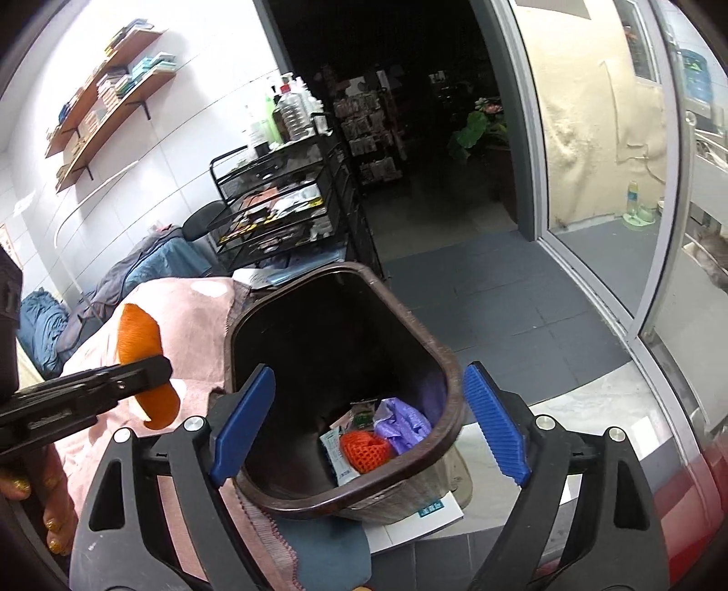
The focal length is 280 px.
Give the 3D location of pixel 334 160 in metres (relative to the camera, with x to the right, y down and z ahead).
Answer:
(-0.102, -0.386, 0.742)

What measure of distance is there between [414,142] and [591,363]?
3.091m

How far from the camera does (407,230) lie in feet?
6.321

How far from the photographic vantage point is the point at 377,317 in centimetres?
35.7

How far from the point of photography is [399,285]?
1.445 meters

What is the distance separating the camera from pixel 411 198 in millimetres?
2466

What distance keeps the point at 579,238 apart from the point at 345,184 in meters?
1.224

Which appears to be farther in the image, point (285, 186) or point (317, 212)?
point (285, 186)

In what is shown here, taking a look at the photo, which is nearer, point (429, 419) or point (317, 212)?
point (429, 419)

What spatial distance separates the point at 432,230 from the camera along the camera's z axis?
182.3cm

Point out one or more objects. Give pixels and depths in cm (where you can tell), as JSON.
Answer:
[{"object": "bin", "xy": [448, 364], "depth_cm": 20.7}, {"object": "orange net", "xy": [366, 450]}, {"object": "purple bag", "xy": [405, 421], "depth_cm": 39.3}]

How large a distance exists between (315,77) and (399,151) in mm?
1350

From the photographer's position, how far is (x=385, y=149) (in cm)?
290.1

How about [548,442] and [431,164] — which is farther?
[431,164]

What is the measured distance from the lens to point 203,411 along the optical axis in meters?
0.181

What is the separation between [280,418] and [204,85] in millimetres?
1386

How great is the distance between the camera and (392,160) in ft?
9.535

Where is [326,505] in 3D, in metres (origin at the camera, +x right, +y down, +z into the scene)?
(-0.028, 0.138, 0.143)
